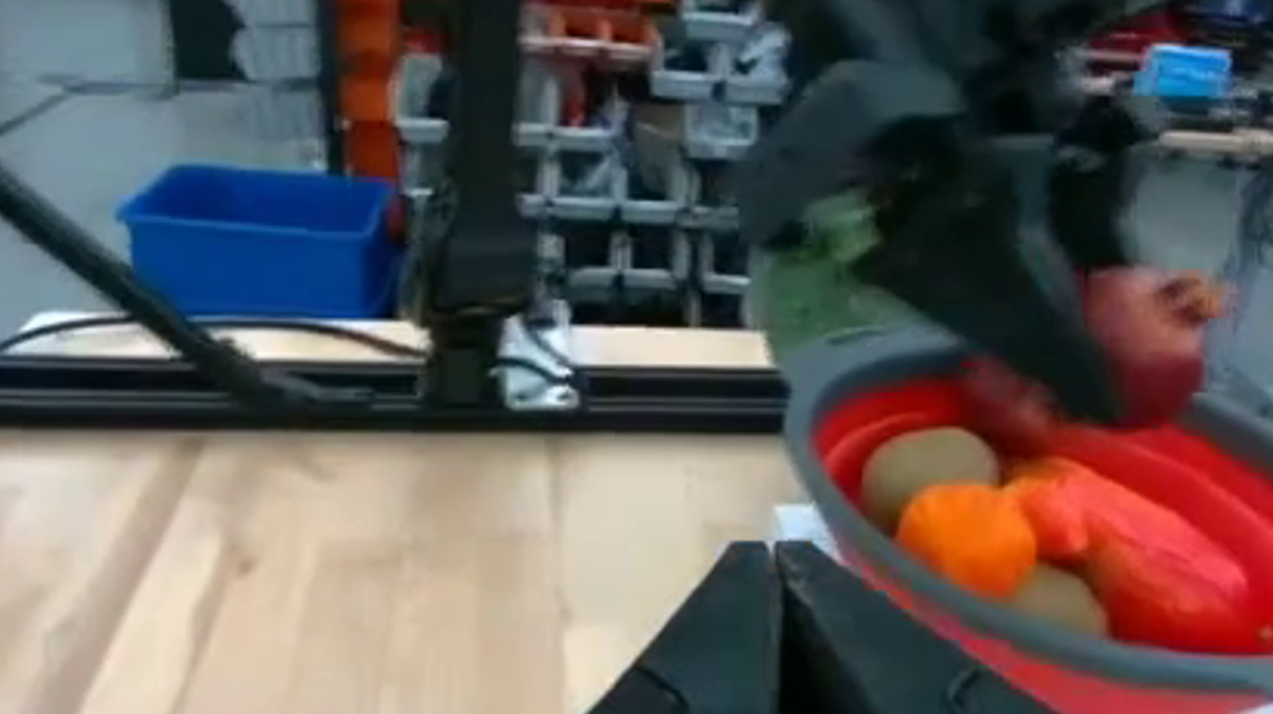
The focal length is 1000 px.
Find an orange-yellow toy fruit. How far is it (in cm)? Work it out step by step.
Pixel: (962, 527)
Edge pixels: (918, 495), (1029, 569)
Span in pixels = √((1029 − 918)² + (569 − 495)²) = 133 px
True span ≈ 4.3 cm
Distance = focal length × true span ÷ span in pixels = 1000 × 4.3 ÷ 133 = 32.3 cm
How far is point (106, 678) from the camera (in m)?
0.498
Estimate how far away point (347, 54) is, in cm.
261.1
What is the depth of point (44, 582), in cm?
55.3
